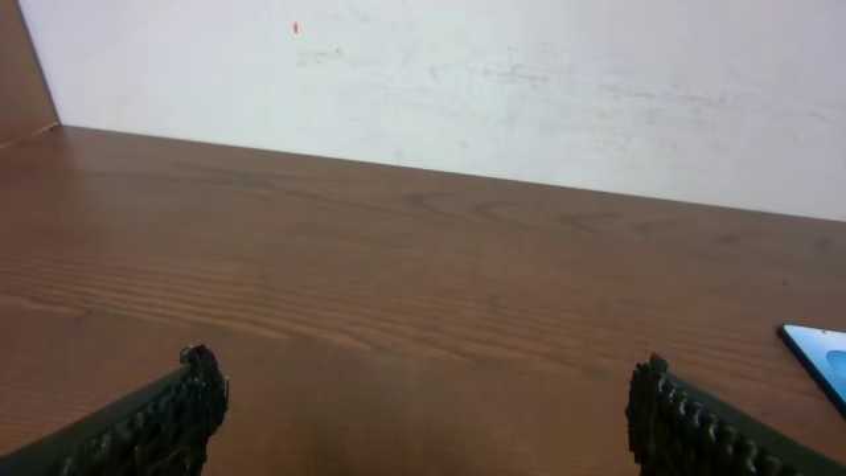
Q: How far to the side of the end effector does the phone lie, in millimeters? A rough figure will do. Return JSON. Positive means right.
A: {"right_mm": 338}
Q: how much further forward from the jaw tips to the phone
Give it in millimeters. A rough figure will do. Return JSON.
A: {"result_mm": 220}
